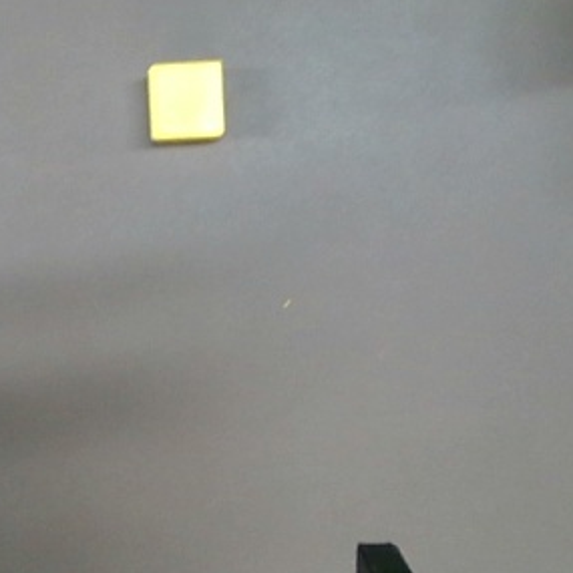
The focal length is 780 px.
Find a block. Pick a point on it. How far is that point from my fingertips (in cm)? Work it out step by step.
Where the fingertips would meet: pixel (128, 559), depth ~ 16.4 cm
Block: pixel (185, 101), depth ~ 51.8 cm
Ahead = object depth - fingertip depth = 51.8 - 16.4 = 35.4 cm
Right of the fingertips ~ 1.5 cm
Down from the fingertips ~ -17.6 cm
Straight-line distance = sqrt(ahead**2 + right**2 + down**2) = sqrt(35.4**2 + 1.5**2 + (-17.6)**2) = 39.6 cm
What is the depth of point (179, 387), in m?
0.59
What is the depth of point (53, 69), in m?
0.56
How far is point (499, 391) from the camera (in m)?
0.58
